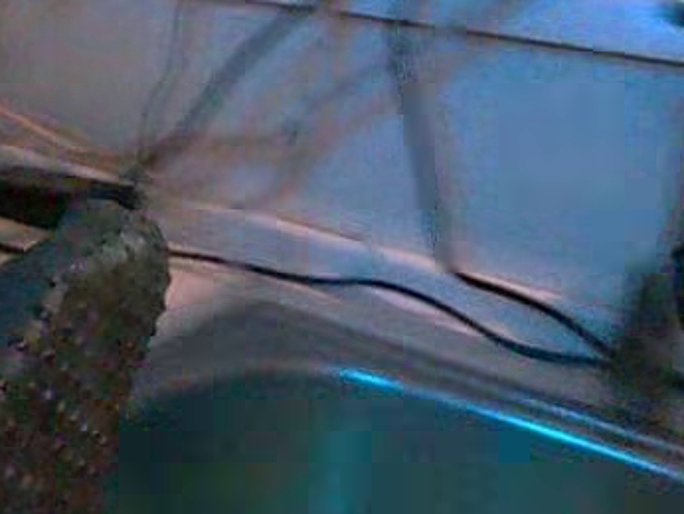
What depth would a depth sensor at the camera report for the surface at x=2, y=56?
27.8 inches

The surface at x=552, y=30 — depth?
18.0 inches

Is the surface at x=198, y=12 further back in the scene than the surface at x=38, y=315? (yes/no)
yes

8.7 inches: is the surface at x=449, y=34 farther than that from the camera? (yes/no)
yes

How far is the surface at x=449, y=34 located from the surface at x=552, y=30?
2.6 inches

